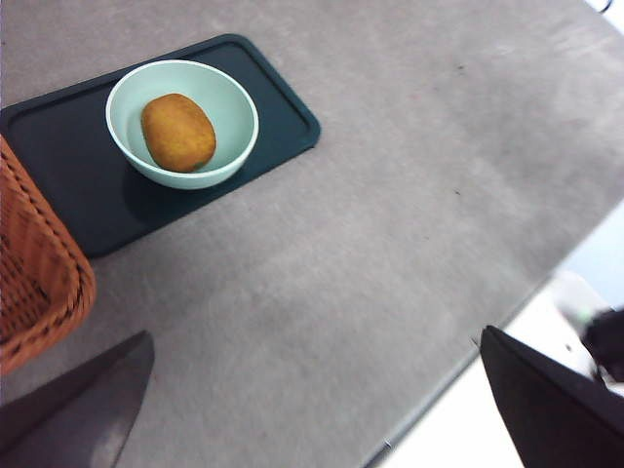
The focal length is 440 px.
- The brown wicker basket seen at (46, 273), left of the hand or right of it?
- Should be left.
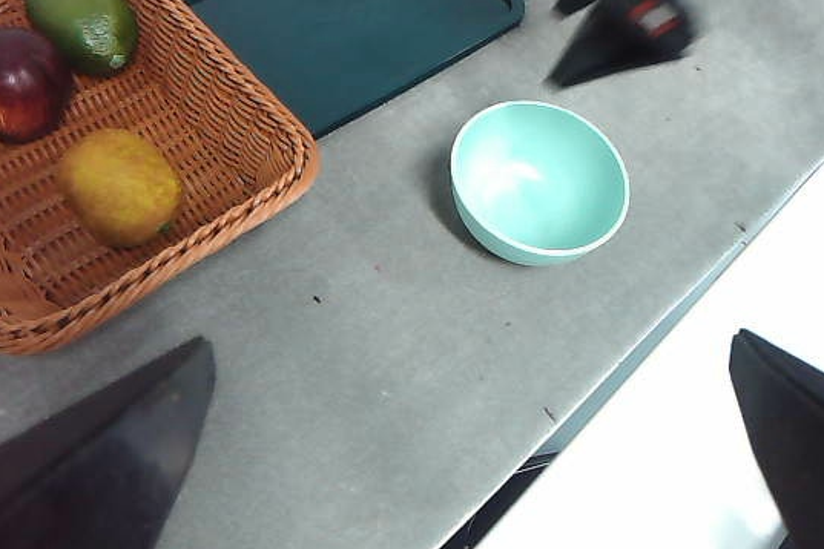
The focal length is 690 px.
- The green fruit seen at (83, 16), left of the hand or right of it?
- Should be left.
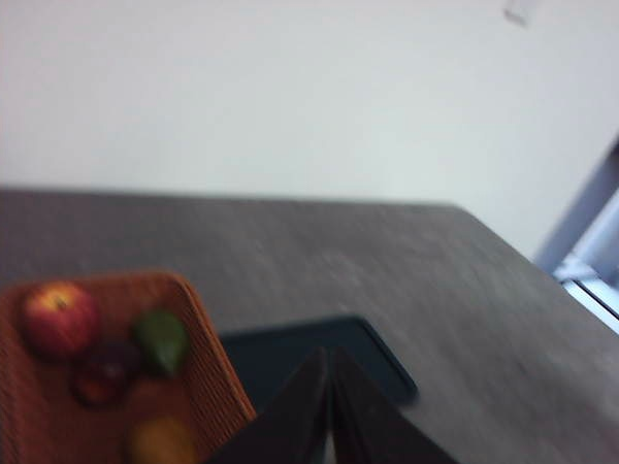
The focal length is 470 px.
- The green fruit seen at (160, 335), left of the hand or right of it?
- Should be left.
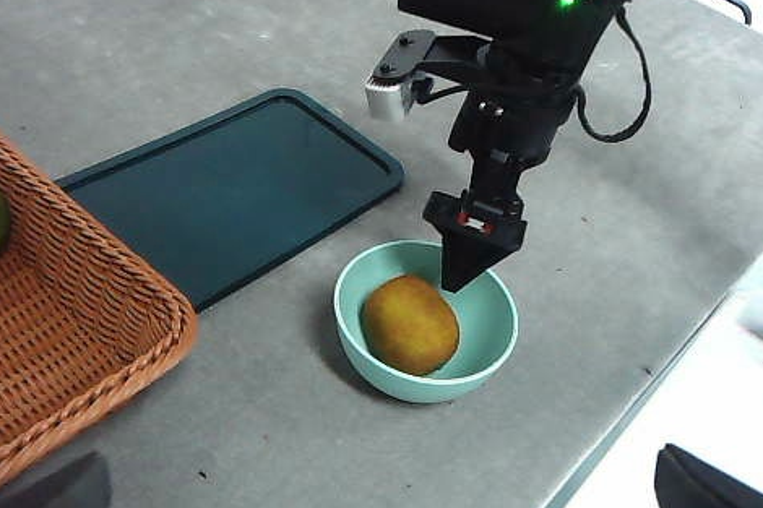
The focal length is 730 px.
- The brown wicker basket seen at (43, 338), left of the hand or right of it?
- Should be left.
